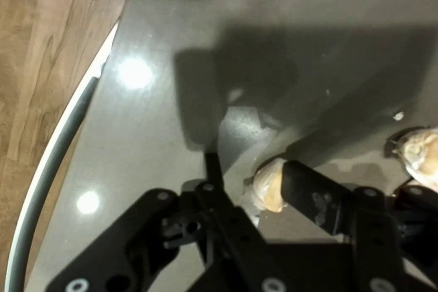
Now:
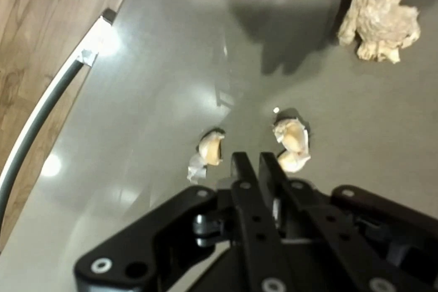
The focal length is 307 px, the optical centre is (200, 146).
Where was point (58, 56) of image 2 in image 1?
hidden
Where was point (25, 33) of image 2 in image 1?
[59, 71]
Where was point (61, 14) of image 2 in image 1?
[92, 50]
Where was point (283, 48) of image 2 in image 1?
[419, 6]
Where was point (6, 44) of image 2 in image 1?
[41, 84]
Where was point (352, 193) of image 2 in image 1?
on the gripper
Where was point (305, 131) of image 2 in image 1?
out of view
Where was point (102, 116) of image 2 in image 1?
[123, 146]
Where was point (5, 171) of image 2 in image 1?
[20, 221]
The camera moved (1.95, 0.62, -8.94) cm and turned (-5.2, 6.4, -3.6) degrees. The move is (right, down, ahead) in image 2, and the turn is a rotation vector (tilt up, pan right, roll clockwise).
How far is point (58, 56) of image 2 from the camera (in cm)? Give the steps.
In image 1: hidden, so can't triangulate
Depth by eye ≈ 117.5 cm
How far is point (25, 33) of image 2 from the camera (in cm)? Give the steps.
In image 1: (59, 71)
Lens distortion: small
With the camera's turn undone = (59, 71) rotated by (5.2, -6.4, 3.6) degrees = (17, 24)
Shift in y = 24 - 33 = -9 px, too small to triangulate
Depth by eye ≈ 112.1 cm
